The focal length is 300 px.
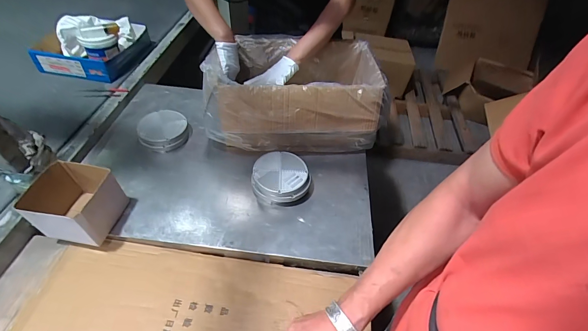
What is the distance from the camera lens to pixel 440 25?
2.228 m

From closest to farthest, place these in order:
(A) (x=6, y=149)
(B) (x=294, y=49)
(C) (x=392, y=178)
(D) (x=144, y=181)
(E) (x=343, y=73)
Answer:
(A) (x=6, y=149) < (D) (x=144, y=181) < (B) (x=294, y=49) < (E) (x=343, y=73) < (C) (x=392, y=178)

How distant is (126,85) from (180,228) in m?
0.551

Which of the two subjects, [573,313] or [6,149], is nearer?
[573,313]

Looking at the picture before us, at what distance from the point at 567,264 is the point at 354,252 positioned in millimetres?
496

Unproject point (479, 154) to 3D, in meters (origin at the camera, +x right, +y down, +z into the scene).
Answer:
(0.226, -0.013, 0.362)

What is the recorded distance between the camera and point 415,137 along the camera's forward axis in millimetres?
1828

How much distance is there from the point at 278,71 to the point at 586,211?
74.7 cm

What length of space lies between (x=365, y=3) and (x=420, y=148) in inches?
43.28

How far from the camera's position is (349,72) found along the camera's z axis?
957 millimetres

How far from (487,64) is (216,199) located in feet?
6.744

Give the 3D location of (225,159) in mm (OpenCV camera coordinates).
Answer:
(-196, -18, 847)

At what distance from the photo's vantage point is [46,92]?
2.974 feet

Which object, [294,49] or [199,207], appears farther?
[294,49]

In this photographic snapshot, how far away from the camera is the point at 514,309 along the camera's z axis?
0.793 ft

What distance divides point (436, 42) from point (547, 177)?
8.014 ft

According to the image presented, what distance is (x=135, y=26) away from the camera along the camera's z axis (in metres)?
1.019

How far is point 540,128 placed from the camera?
0.261 metres

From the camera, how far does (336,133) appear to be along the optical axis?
0.812 metres

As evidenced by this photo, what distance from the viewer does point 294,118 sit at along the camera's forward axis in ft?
2.535

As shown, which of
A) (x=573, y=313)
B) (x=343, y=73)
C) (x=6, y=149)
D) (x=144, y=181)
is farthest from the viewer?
(x=343, y=73)

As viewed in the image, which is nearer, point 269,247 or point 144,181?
point 269,247

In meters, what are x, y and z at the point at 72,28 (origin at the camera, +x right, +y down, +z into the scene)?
(-0.686, -0.422, 0.918)
